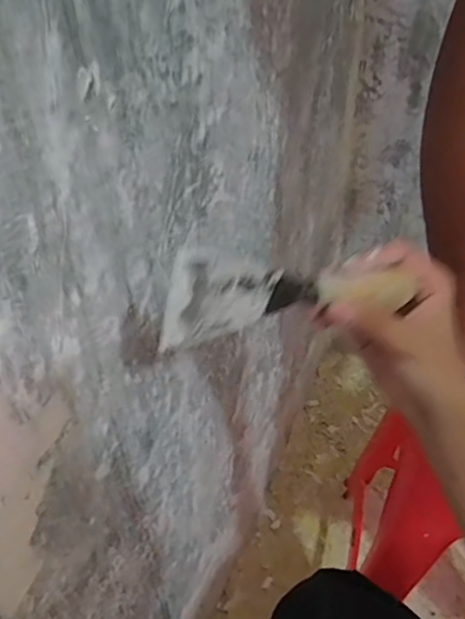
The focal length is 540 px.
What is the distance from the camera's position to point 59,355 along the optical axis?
1.114 ft

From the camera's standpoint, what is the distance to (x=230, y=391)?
0.69 m

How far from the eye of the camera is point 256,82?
532mm

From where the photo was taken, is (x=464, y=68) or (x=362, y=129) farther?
(x=362, y=129)

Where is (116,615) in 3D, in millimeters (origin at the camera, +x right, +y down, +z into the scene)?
(-114, 302, 515)

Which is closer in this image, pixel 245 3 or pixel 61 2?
pixel 61 2

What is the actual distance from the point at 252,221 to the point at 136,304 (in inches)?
9.82

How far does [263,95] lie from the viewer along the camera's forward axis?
0.56 meters

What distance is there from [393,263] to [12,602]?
33.9 centimetres

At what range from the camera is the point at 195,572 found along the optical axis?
73.8 centimetres

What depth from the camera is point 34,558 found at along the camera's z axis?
364 mm

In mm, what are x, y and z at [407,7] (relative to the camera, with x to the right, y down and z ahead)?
(265, -458, 834)

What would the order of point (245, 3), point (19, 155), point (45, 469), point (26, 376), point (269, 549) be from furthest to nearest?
point (269, 549)
point (245, 3)
point (45, 469)
point (26, 376)
point (19, 155)

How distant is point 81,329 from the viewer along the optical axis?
35.4 centimetres

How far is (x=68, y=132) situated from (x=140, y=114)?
0.07 m

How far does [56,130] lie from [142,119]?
0.281 ft

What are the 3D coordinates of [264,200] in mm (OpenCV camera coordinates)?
(38, -128, 638)

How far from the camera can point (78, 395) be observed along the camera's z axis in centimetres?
37.0

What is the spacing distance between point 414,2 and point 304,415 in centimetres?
80.7

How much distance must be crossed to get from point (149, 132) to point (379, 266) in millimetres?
182

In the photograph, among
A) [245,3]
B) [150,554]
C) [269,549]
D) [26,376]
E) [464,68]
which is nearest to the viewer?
[26,376]

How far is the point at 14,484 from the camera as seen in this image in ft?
1.07

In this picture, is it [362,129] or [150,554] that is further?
[362,129]
